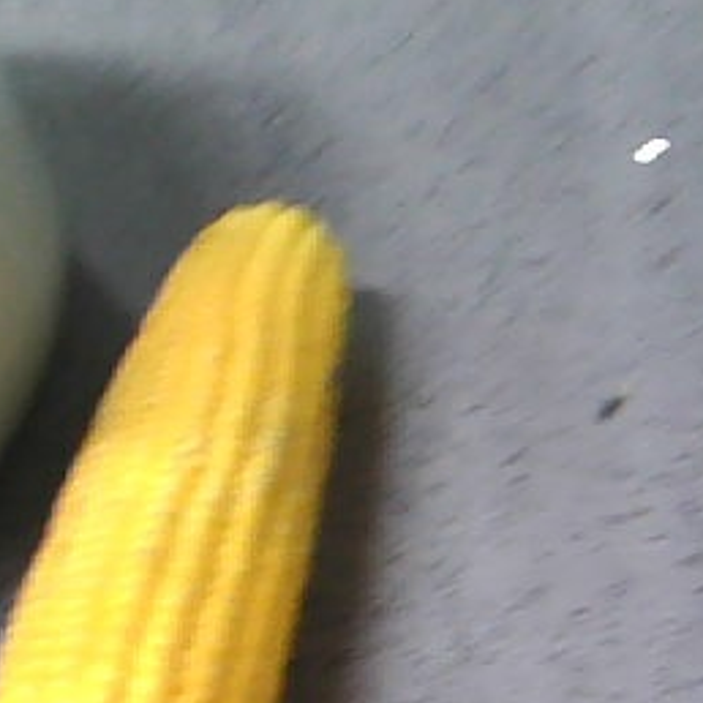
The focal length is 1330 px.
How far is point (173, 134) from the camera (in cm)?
39.0
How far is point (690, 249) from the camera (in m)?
0.34
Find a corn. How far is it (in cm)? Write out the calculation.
Position in the image: (137, 679)
Edges: (60, 494), (308, 560)
Size in the image = √((308 - 60)² + (560 - 494)²) = 257 px
Actual size ≈ 4.8 cm
Distance from the camera = focal length × actual size / size in the image = 1330 × 4.8 / 257 = 24.8 cm
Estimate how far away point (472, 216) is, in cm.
35.6
